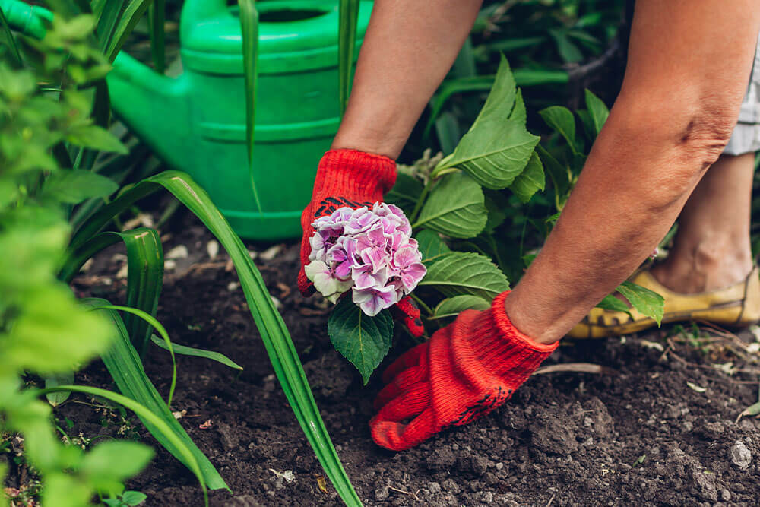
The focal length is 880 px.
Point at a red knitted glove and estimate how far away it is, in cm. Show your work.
Position in the image: (354, 193)
Edge pixels: (336, 150), (413, 334)
Size in the image = sqrt((413 - 336)**2 + (334 - 150)**2) = 199 px
Actual size ~ 21.3 cm
Distance from the camera = focal length * actual size / size in the image = 880 * 21.3 / 199 = 94.2 cm
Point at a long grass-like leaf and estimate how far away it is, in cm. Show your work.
Position in the image: (151, 400)
Edge pixels: (84, 299), (210, 488)
Size in the image = sqrt((210 - 84)**2 + (488 - 299)**2) = 227 px
Actual size ~ 21.2 cm
Distance from the camera = focal length * actual size / size in the image = 880 * 21.2 / 227 = 82.2 cm
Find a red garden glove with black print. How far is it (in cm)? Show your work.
Position in the image: (454, 377)
Edge pixels: (372, 432), (521, 333)
Size in the image = sqrt((521 - 372)**2 + (432 - 333)**2) = 179 px
Actual size ~ 18.1 cm
Distance from the camera = focal length * actual size / size in the image = 880 * 18.1 / 179 = 89.0 cm
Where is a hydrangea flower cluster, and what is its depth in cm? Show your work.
Position in the image: (365, 257)
Edge pixels: (310, 243), (425, 270)
Size in the image = sqrt((425 - 310)**2 + (270 - 243)**2) = 118 px
Actual size ~ 11.4 cm
Distance from the camera = focal length * actual size / size in the image = 880 * 11.4 / 118 = 85.0 cm
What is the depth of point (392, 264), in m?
0.846
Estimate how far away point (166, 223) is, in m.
1.384
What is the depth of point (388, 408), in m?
0.929
